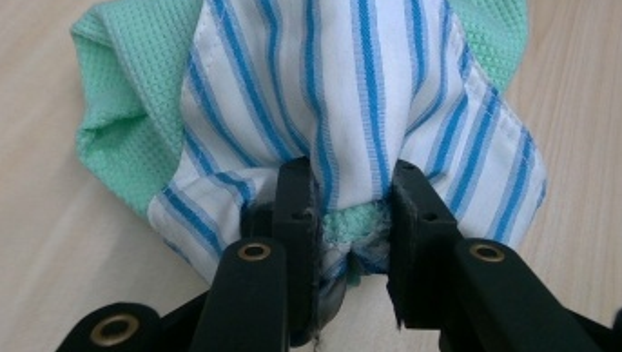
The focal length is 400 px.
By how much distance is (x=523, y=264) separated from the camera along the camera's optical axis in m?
0.068

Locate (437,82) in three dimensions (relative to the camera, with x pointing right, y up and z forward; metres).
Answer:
(0.031, 0.023, 0.096)

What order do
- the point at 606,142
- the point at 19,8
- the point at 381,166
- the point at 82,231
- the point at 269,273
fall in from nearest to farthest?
the point at 269,273 < the point at 381,166 < the point at 82,231 < the point at 19,8 < the point at 606,142

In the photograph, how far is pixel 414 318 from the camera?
79mm

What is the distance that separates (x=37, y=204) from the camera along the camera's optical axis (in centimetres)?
14.5

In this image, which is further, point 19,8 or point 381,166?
point 19,8

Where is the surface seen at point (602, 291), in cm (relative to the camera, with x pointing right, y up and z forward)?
(12.7, -5.0, 17.0)

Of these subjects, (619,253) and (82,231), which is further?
(619,253)

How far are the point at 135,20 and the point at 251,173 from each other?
0.062 meters

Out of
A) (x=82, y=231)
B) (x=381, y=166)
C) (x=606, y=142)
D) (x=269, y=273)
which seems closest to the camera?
(x=269, y=273)

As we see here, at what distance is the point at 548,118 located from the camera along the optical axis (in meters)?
0.197

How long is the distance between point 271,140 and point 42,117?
4.42 inches

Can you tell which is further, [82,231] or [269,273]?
[82,231]

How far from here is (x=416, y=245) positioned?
0.075 meters

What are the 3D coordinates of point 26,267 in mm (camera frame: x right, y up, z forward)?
(-100, -32, 138)

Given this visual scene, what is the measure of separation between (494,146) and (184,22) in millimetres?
99

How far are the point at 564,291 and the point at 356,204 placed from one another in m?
0.132

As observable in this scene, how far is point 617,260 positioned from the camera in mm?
176

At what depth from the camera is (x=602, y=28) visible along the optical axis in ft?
0.742

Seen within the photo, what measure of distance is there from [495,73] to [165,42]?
107mm

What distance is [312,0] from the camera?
8.6cm

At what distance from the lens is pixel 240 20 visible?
0.097m

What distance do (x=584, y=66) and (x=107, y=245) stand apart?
0.251m
